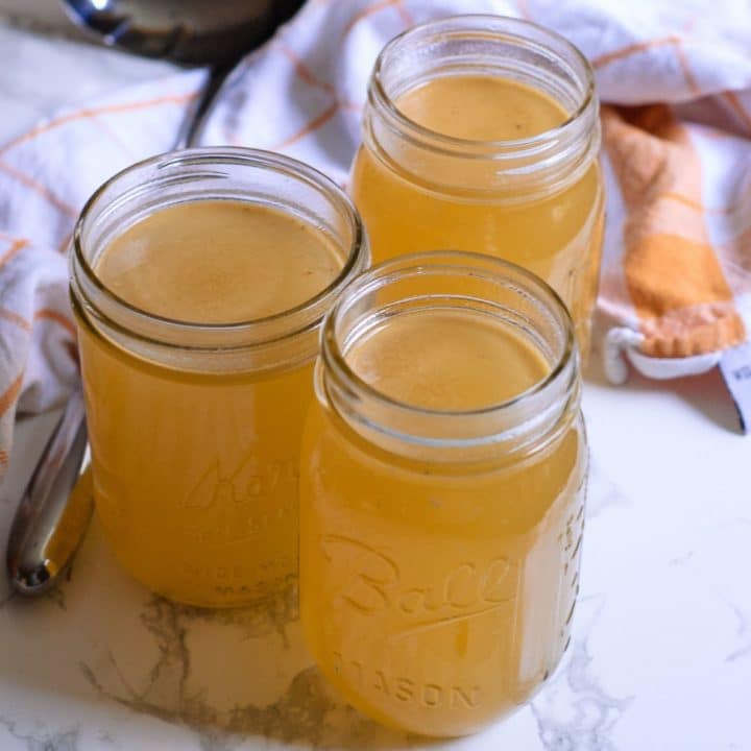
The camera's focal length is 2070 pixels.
In the real world, the longest dimension of the jar of golden broth located at (442,490) is about 12.9 centimetres.
In the real world, the longest dimension of the jar rim located at (233,159) is about 8.3 centimetres.
The estimated width of the jar of golden broth located at (442,490) is 7.5 centimetres.
